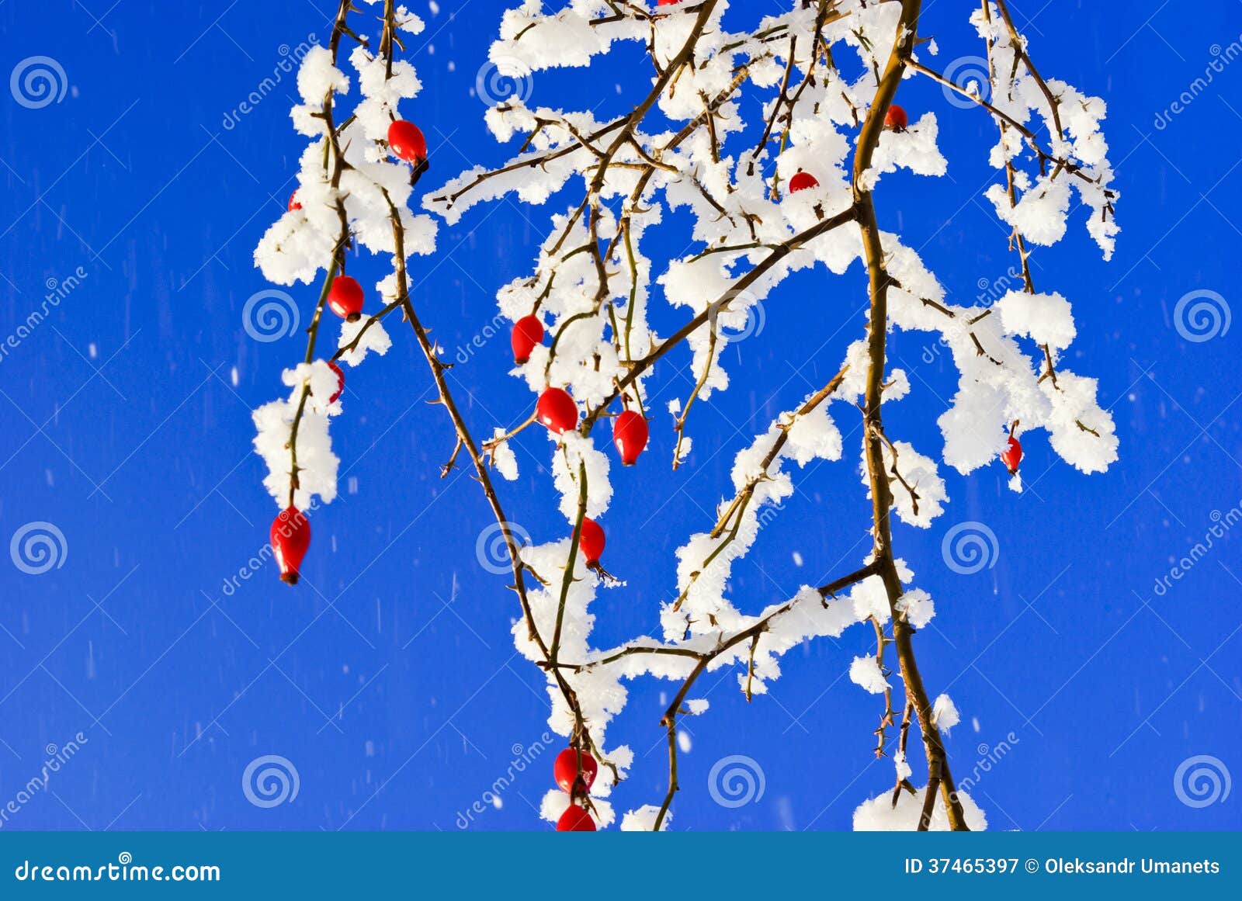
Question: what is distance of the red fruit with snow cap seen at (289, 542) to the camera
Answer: 48 centimetres.

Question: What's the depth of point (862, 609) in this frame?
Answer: 57 centimetres.

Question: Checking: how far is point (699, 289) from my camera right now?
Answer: 59 centimetres.

